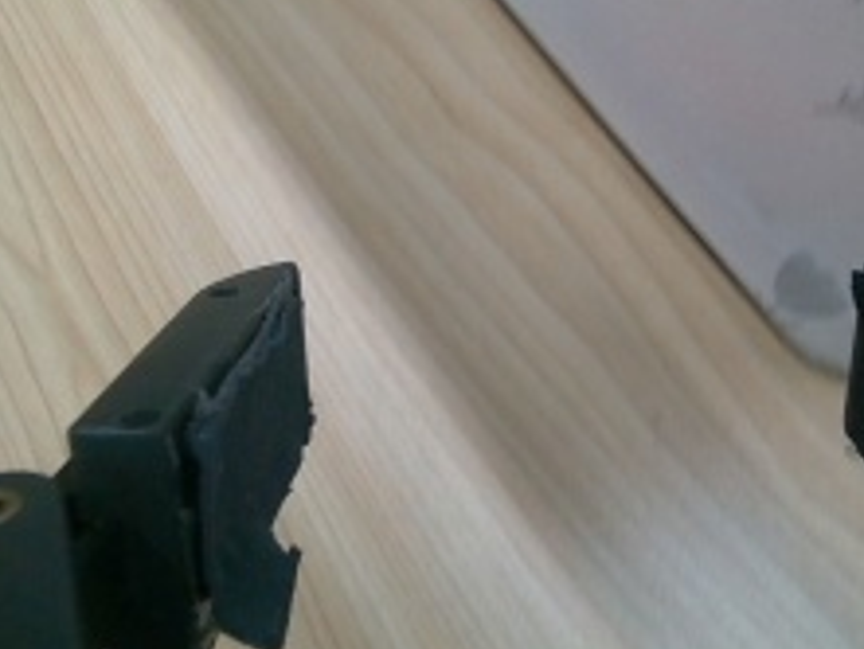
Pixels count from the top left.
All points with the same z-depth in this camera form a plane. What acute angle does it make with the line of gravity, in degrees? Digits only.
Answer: 66
